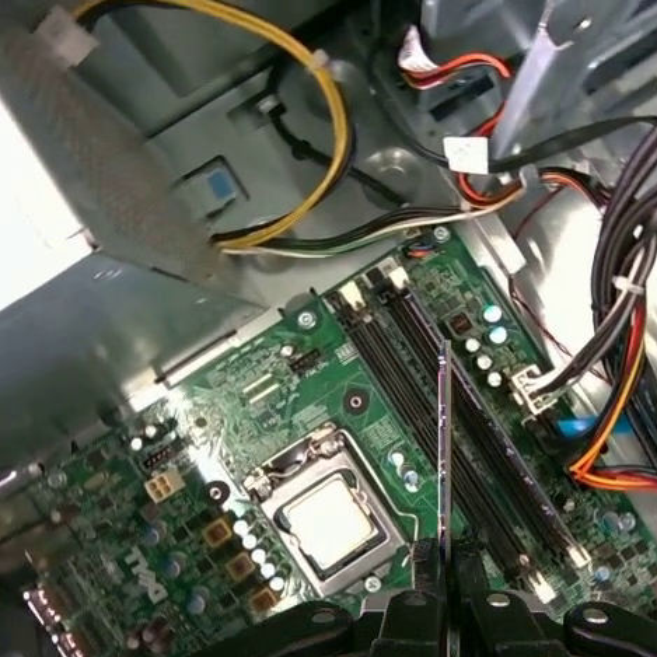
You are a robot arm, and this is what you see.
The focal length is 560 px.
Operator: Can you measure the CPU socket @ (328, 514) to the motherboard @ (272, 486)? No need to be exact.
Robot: ~0.03m
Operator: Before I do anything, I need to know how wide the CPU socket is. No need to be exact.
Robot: ~0.05m
